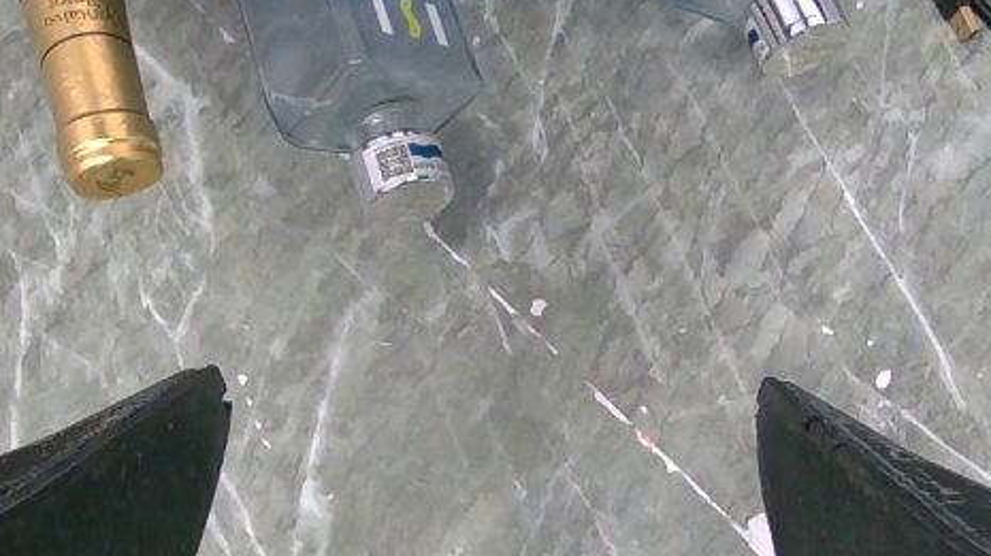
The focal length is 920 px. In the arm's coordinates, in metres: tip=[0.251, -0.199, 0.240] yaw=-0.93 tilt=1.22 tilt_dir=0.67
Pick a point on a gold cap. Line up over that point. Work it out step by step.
Gold cap: pixel (73, 7)
Going straight down, the gripper lands at: (551, 522)
Gap right in the picture ≈ -0.137 m
Gap up in the picture ≈ 0.136 m
Picture right, in the arm's axes = (cos(yaw), sin(yaw)) = (cos(-0.93), sin(-0.93)) = (0.598, -0.802)
Picture up, in the arm's axes = (-sin(yaw), cos(yaw)) = (0.802, 0.598)
Move = gap right · picture right + gap up · picture up = -0.137 · (0.598, -0.802) + 0.136 · (0.802, 0.598) = (0.027, 0.191) m
Target = tip + move = (0.251, -0.199) + (0.027, 0.191) = (0.278, -0.008) m
Distance to move = √(0.027² + 0.191²) = 0.193 m
Lined up to begin with (within 0.02 m)? 0.193 ≥ 0.02, so no
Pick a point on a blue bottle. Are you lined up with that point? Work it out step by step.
Blue bottle: pixel (367, 75)
Going straight down, the gripper lands at: (551, 522)
Gap right in the picture ≈ -0.058 m
Gap up in the picture ≈ 0.137 m
Picture right, in the arm's axes = (cos(yaw), sin(yaw)) = (cos(-0.93), sin(-0.93)) = (0.598, -0.802)
Picture up, in the arm's axes = (-sin(yaw), cos(yaw)) = (0.802, 0.598)
Move = gap right · picture right + gap up · picture up = -0.058 · (0.598, -0.802) + 0.137 · (0.802, 0.598) = (0.075, 0.128) m
Target = tip + move = (0.251, -0.199) + (0.075, 0.128) = (0.326, -0.071) m
Distance to move = √(0.075² + 0.128²) = 0.148 m
Lined up (within 0.02 m)? 0.148 ≥ 0.02, so no
